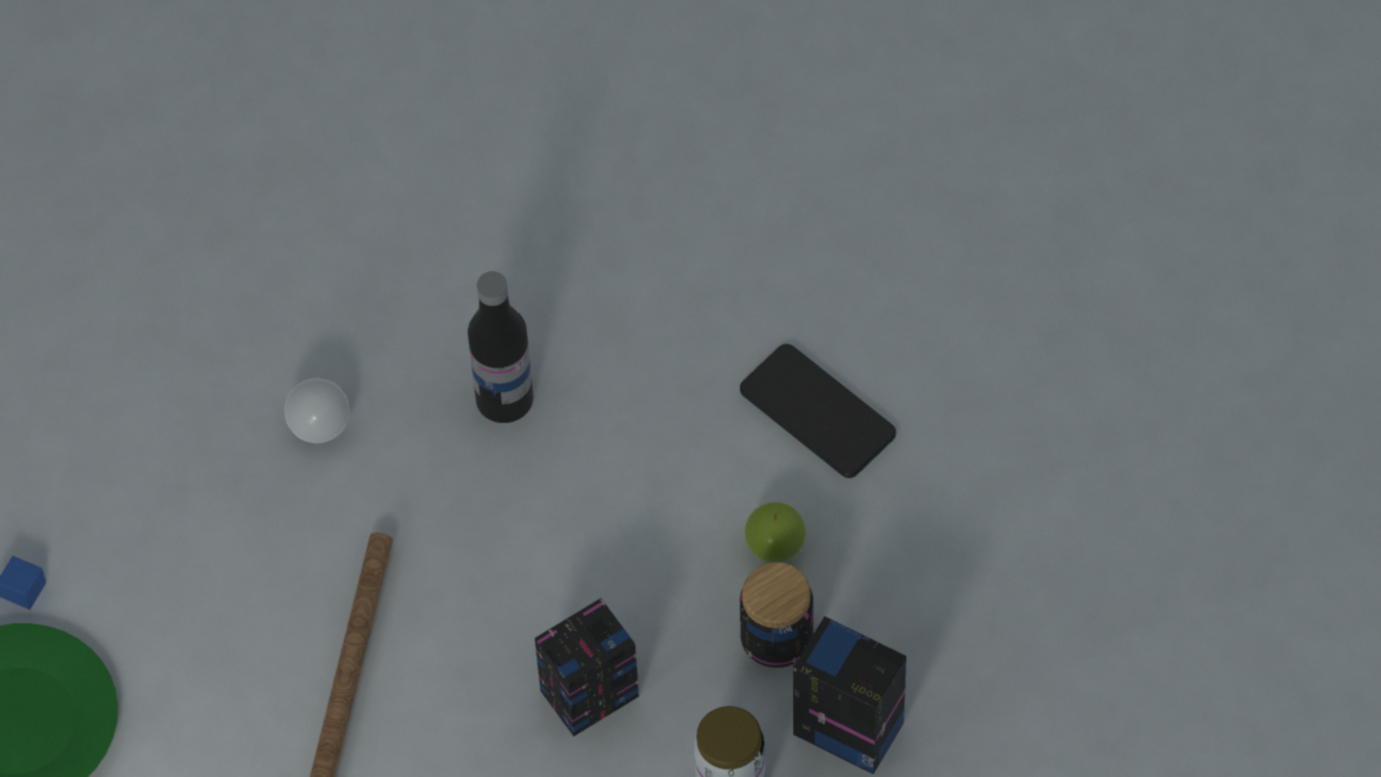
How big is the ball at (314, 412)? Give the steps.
True size ≈ 6.5 cm
Edge pixels: (294, 433), (339, 388)
Size in pixels = sqrt((339 - 294)^2 + (433 - 388)^2) = 64 px
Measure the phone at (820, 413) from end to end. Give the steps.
True size ≈ 15.9 cm
Edge pixels: (759, 364), (875, 456)
Size in pixels = sqrt((875 - 759)^2 + (456 - 364)^2) = 148 px
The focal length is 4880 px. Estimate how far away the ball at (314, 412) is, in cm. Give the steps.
Distance from the camera = focal length * true size / size in pixels = 4880 * 6.5 / 64 = 495.6 cm
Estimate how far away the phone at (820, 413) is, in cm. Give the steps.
Distance from the camera = focal length * true size / size in pixels = 4880 * 15.9 / 148 = 524.3 cm
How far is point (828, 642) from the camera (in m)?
4.721
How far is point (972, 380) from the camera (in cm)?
503.5
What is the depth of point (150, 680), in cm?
488.6
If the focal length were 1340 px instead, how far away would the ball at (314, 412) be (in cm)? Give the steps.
Distance from the camera = focal length * true size / size in pixels = 1340 * 6.5 / 64 = 136.1 cm
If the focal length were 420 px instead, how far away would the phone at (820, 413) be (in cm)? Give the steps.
Distance from the camera = focal length * true size / size in pixels = 420 * 15.9 / 148 = 45.1 cm
